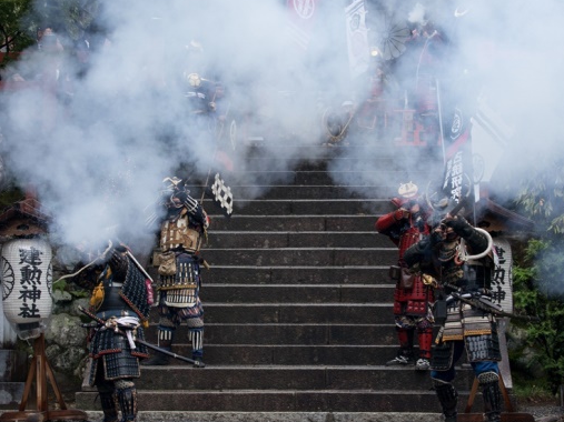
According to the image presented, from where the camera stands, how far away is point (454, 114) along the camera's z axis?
1413cm

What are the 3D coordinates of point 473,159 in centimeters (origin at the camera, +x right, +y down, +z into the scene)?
(212, -57, 1302)

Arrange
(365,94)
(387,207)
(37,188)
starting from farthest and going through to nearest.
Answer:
(365,94)
(387,207)
(37,188)

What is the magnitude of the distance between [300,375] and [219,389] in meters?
0.88

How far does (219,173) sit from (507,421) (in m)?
6.36

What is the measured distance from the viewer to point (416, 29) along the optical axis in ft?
61.1

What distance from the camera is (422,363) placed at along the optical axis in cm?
1244

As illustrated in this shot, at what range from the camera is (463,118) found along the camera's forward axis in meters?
13.5

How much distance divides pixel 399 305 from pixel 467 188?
1456mm

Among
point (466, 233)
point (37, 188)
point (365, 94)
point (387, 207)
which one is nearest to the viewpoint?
point (466, 233)

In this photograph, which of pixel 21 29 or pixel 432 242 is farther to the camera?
pixel 21 29

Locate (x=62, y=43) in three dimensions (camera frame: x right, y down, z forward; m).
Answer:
(-2.70, -2.06, 14.55)

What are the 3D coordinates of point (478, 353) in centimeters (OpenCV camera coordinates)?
(174, 126, 1037)

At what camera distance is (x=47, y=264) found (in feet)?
42.3

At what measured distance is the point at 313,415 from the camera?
12035 mm

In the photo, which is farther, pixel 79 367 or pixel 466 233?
pixel 79 367

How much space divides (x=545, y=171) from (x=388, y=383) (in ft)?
11.8

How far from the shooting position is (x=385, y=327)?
44.2ft

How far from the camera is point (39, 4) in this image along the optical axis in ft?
54.5

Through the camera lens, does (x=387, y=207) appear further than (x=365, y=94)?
No

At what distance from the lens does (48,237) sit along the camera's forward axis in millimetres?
12801

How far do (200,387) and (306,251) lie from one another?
9.80ft

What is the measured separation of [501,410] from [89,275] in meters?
4.10
